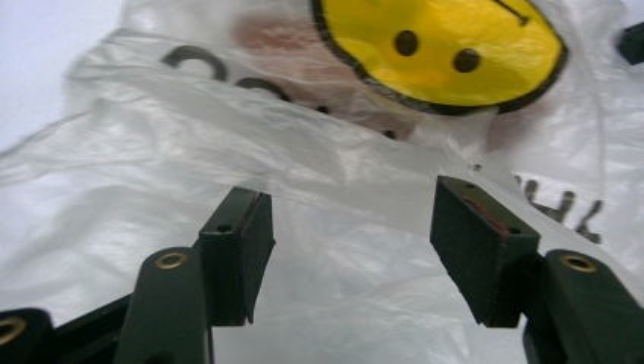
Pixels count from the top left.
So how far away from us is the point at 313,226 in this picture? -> 19.0 centimetres
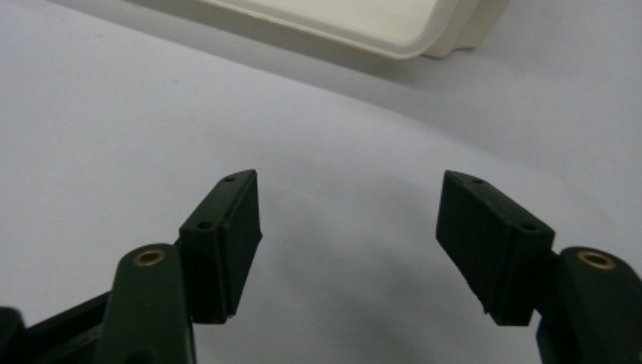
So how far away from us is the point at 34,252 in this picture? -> 12.0 centimetres
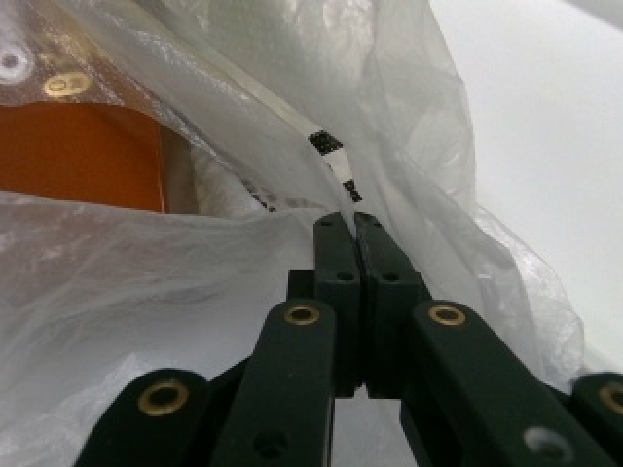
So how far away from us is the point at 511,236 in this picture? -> 16.2 centimetres
